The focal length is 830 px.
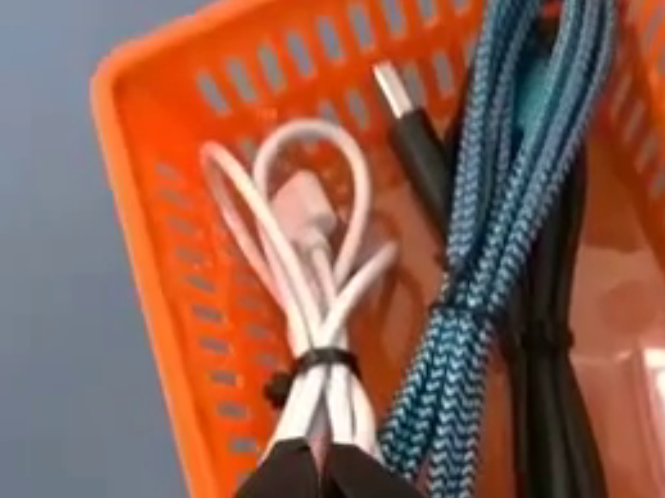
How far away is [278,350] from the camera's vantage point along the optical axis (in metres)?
0.19

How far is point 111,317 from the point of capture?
23.3 cm

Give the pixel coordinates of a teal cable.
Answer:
(507, 196)

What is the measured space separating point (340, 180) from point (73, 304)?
0.289 ft

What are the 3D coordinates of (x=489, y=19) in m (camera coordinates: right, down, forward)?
(0.031, -0.046, 0.180)

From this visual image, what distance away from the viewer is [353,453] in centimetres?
10.0

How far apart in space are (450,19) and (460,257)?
0.06 meters

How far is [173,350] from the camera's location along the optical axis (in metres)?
0.15

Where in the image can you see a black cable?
(573, 399)

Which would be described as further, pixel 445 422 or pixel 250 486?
pixel 445 422

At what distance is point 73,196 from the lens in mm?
246

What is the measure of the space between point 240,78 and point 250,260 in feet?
0.13

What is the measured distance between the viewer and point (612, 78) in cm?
19.6

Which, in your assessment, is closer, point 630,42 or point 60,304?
point 630,42

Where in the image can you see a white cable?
[299,283]

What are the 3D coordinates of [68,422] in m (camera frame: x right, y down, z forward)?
(-0.075, 0.049, 0.226)

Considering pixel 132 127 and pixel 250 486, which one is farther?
pixel 132 127

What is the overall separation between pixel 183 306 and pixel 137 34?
0.13 metres

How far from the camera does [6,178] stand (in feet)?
0.83

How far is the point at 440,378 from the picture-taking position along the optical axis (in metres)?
0.16
